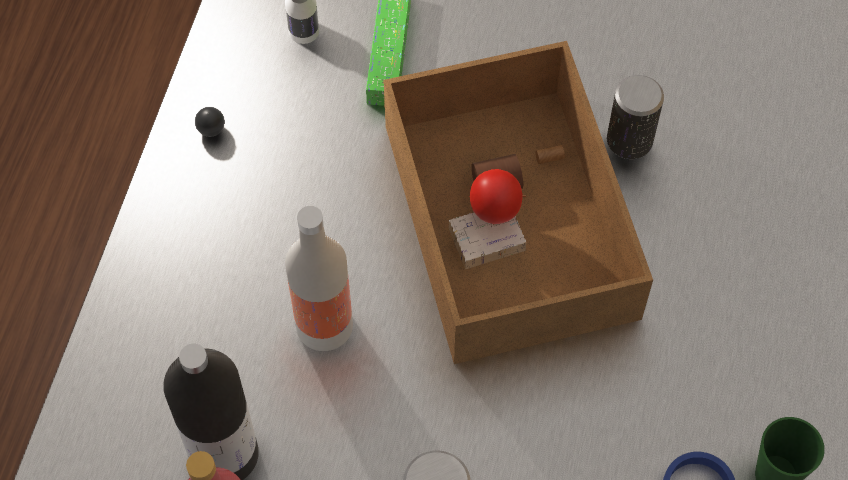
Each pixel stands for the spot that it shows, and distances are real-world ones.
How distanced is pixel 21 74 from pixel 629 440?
1603 millimetres

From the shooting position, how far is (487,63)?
2.163 meters

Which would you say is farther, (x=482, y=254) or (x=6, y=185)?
(x=6, y=185)

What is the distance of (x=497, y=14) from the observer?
7.695 ft

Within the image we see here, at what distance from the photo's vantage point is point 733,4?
2354 mm

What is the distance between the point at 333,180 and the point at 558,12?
1.428ft

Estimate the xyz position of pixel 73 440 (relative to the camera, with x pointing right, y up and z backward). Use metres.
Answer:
(-0.451, -0.258, -2.033)

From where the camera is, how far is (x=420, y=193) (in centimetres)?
206.5

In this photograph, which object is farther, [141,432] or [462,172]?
[462,172]

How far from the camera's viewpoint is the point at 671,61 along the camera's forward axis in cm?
230.6

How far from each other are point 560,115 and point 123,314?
67.4cm

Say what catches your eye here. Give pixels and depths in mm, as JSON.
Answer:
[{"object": "can", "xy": [634, 116], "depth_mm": 2127}, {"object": "cup", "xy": [789, 450], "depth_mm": 1997}]

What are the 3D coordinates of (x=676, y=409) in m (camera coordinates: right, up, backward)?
(0.328, -0.220, -2.053)

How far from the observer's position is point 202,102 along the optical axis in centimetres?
227.4

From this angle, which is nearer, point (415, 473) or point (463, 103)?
point (415, 473)

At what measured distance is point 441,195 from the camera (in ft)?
7.212

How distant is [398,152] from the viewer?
2167 mm

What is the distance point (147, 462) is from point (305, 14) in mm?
678
